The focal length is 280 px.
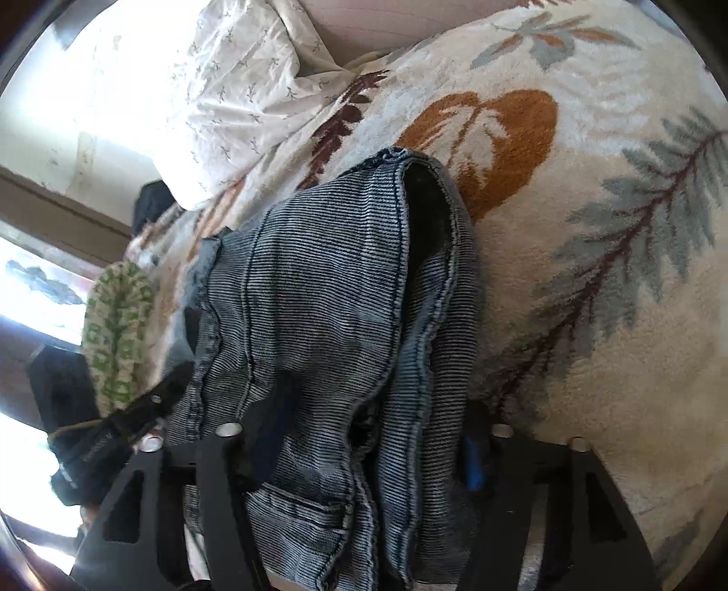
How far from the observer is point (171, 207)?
492 mm

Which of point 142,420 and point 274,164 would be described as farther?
point 274,164

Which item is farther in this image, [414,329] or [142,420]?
[142,420]

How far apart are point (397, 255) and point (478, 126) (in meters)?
0.111

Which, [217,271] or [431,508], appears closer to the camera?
[431,508]

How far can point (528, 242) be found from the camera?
0.099m

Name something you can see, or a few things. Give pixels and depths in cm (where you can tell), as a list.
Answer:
- pants (328, 291): 10.2 cm
- dark garment (150, 200): 49.6 cm
- green-patterned cloth (118, 332)

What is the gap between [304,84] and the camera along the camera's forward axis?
22.5 cm

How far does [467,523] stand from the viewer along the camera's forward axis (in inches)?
2.75

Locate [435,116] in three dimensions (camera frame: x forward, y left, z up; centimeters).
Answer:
(15.0, -4.9, 12.4)

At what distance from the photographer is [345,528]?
8.0 cm

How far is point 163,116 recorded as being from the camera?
302 mm

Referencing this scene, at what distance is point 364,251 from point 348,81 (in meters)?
0.284

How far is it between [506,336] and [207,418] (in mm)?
143

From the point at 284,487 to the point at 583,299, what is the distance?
0.136m

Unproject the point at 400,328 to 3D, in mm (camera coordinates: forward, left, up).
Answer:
(89, -12, -8)

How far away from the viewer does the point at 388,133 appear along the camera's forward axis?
0.572 ft

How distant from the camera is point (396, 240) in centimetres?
8.8
